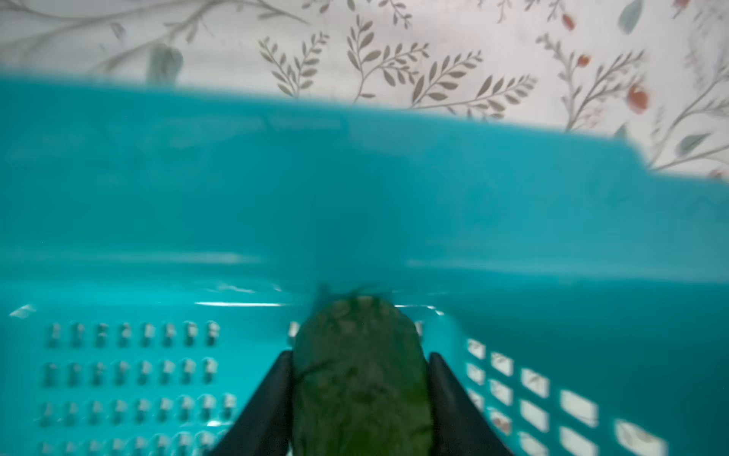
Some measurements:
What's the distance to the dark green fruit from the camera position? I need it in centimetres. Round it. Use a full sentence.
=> From the lens, the dark green fruit is about 7 cm away.
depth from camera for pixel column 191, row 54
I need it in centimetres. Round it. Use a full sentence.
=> The camera depth at pixel column 191, row 54 is 12 cm.
